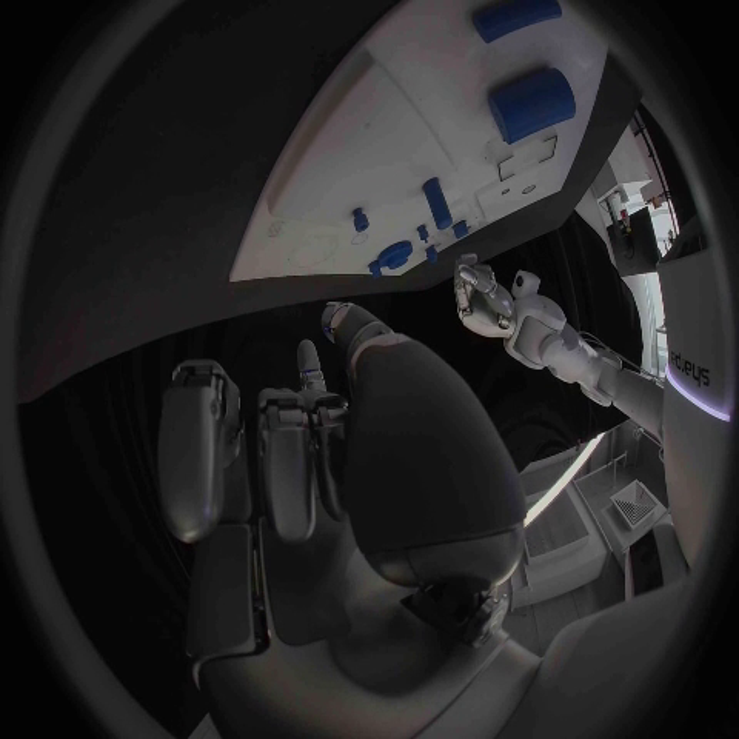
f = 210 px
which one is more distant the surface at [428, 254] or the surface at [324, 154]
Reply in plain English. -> It's the surface at [428, 254].
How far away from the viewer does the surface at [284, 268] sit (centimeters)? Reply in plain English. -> Around 23.8 cm.
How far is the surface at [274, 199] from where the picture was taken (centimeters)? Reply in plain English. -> That's 11.8 cm.
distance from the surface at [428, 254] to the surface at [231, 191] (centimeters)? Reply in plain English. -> Estimated: 34.7 cm.
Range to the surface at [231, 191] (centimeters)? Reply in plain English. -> Somewhere near 10.8 cm.
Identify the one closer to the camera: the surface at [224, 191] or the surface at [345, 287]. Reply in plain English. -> The surface at [224, 191], I think.
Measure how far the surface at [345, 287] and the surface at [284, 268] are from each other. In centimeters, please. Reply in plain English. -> That's roughly 19.4 cm.
